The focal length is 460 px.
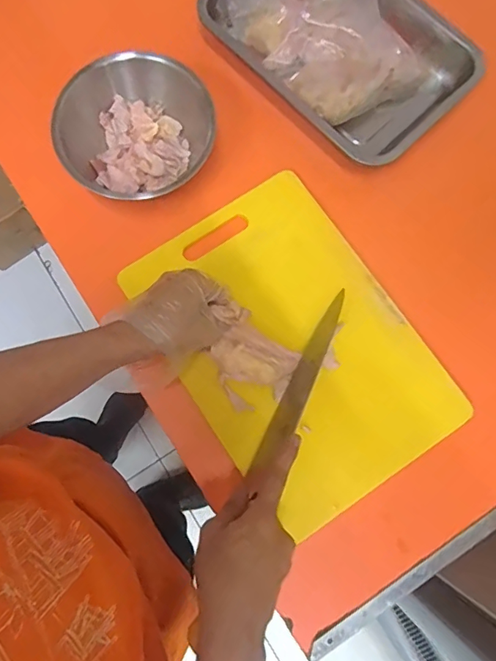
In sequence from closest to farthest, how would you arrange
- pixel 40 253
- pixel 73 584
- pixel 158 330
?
pixel 73 584, pixel 158 330, pixel 40 253

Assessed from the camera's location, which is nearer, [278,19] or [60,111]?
[60,111]

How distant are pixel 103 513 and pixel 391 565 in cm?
29.6

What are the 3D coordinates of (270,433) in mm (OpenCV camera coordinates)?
(21, 105, 481)

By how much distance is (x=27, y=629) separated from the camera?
266 millimetres

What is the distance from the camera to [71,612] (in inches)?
11.82

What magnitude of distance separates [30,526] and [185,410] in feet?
0.71

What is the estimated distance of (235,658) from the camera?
0.34m

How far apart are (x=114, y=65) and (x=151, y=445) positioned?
1.03 metres

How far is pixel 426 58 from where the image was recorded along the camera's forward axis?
2.017ft

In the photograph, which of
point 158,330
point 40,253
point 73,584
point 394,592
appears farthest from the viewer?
point 40,253

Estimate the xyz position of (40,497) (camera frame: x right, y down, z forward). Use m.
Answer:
(-0.174, 0.139, 0.373)

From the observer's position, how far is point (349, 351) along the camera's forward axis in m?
0.53

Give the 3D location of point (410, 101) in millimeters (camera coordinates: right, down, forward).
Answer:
(208, -297, 615)

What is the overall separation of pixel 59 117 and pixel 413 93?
17.37 inches

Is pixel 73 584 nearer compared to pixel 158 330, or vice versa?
pixel 73 584

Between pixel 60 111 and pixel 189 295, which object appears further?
pixel 60 111

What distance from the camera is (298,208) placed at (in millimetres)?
545

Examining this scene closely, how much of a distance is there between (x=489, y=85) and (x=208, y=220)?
42.6 cm

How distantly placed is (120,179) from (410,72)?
0.38m

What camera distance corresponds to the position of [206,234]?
54.1cm

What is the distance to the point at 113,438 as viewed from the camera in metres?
1.25

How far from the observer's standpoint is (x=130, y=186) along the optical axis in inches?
20.71
